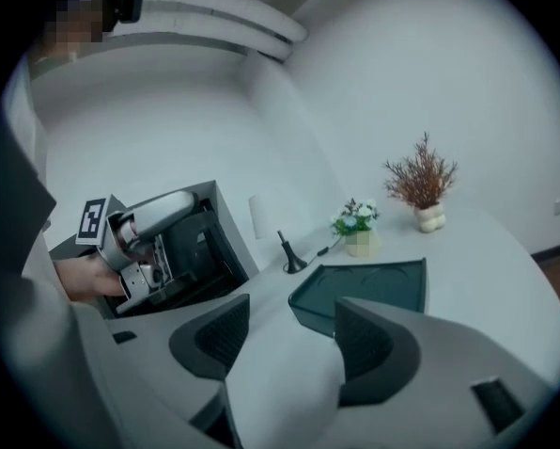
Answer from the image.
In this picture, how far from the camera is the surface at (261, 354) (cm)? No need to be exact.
23cm
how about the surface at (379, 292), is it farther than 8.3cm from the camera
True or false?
true
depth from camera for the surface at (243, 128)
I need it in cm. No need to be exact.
99cm
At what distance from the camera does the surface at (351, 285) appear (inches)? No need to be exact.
9in
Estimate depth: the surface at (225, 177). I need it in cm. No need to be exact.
82cm
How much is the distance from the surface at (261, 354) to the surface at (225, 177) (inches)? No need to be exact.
34in
